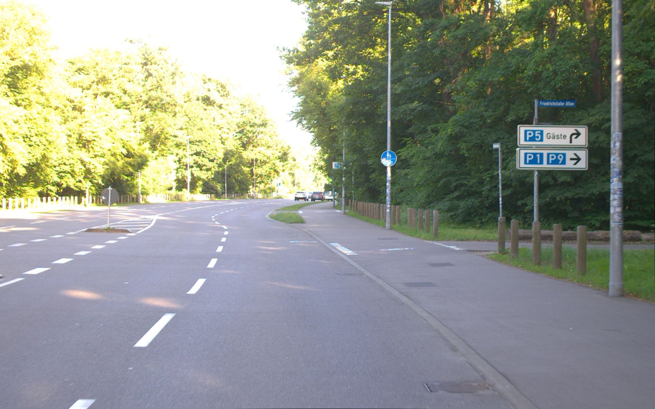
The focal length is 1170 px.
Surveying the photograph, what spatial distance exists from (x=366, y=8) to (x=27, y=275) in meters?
37.5

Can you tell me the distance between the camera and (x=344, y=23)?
184 ft

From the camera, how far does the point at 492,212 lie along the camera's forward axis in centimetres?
4365

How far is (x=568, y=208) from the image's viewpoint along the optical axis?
40.8 metres

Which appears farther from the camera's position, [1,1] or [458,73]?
[1,1]

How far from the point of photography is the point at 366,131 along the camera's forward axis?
200ft

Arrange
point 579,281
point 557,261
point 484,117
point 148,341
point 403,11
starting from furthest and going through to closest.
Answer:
point 403,11 > point 484,117 > point 557,261 > point 579,281 > point 148,341

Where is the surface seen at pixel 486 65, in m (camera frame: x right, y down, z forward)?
(6.41, -5.36, 46.59)

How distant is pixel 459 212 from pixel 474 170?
183cm

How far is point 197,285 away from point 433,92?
1357 inches

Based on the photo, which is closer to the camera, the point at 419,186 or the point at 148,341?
the point at 148,341

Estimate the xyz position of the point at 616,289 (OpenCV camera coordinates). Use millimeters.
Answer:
(4270, 1304, 17163)

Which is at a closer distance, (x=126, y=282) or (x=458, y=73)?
(x=126, y=282)

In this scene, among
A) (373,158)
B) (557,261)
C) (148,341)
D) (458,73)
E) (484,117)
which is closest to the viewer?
(148,341)

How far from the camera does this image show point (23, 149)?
68.5m

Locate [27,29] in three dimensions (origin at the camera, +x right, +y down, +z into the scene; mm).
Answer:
(-18606, -10614, 72990)

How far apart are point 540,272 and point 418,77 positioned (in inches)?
1196

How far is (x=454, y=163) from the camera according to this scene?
1833 inches

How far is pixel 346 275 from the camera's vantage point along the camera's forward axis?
2228 cm

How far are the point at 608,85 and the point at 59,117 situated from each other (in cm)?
4417

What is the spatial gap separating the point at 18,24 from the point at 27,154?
309 inches

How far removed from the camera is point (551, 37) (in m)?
42.3

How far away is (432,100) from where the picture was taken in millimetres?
49779
